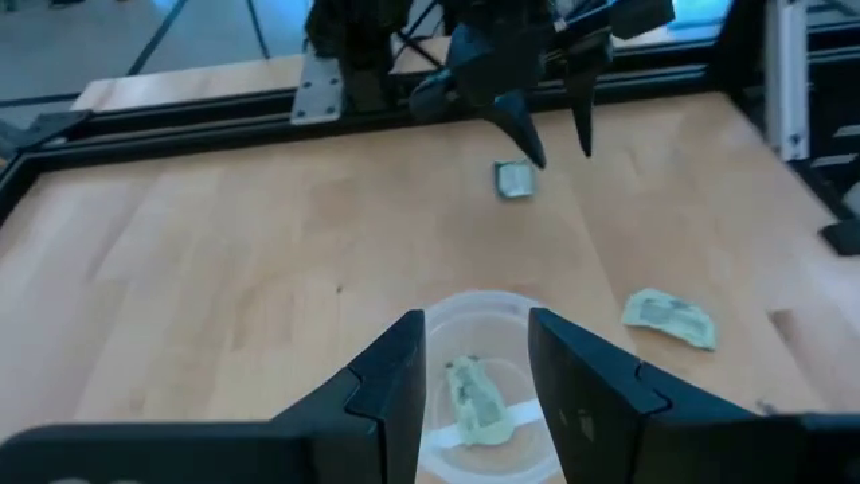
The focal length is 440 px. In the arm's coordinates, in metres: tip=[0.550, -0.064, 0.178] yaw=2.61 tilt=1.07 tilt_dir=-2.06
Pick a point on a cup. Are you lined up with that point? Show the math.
Cup: at (470, 316)
Where the gripper would land, going straight down: below the picture
Gap right in the picture ≈ 0.002 m
Gap up in the picture ≈ 0.081 m
Picture right, in the arm's axes = (cos(yaw), sin(yaw)) = (cos(2.61), sin(2.61)) = (-0.862, 0.507)
Picture up, in the arm's axes = (-sin(yaw), cos(yaw)) = (-0.507, -0.862)
Move = gap right × picture right + gap up × picture up = 0.002 × (-0.862, 0.507) + 0.081 × (-0.507, -0.862) = (-0.043, -0.069) m
Goal = tip + move = (0.550, -0.064) + (-0.043, -0.069) = (0.507, -0.133) m
Distance to move = √((-0.043)² + (-0.069)²) = 0.081 m
Lined up (within 0.02 m)? 0.081 ≥ 0.02, so no
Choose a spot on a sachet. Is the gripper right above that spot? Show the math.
Sachet: at (473, 398)
Where the gripper would land, going straight down: below the picture
Gap right in the picture ≈ 0.001 m
Gap up in the picture ≈ 0.044 m
Picture right, in the arm's axes = (cos(yaw), sin(yaw)) = (cos(2.61), sin(2.61)) = (-0.862, 0.507)
Picture up, in the arm's axes = (-sin(yaw), cos(yaw)) = (-0.507, -0.862)
Move = gap right × picture right + gap up × picture up = 0.001 × (-0.862, 0.507) + 0.044 × (-0.507, -0.862) = (-0.023, -0.037) m
Goal = tip + move = (0.550, -0.064) + (-0.023, -0.037) = (0.527, -0.101) m
Distance to move = √((-0.023)² + (-0.037)²) = 0.044 m
Lined up (within 0.02 m)? 0.044 ≥ 0.02, so no
